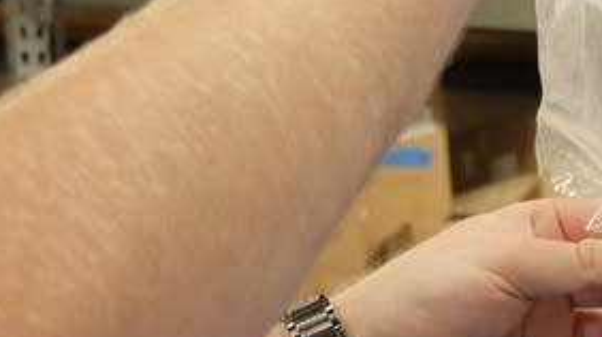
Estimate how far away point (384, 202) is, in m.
2.357
